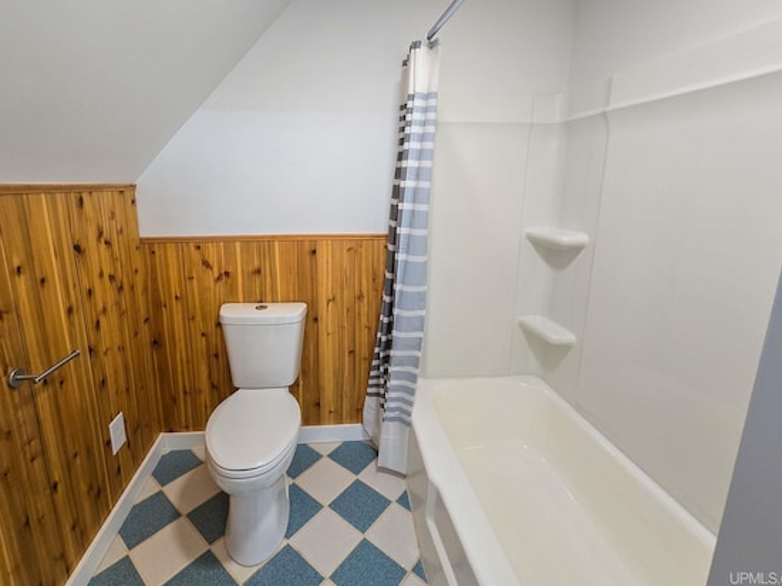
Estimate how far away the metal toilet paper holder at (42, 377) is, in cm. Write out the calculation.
Edges: (7, 379), (80, 355)
Real size ≈ 21.8 cm
Size in the image = √((80 - 7)² + (379 - 355)²) = 77 px
Focal length ≈ 350 px
Distance = focal length × real size / size in the image = 350 × 21.8 / 77 = 99.1 cm
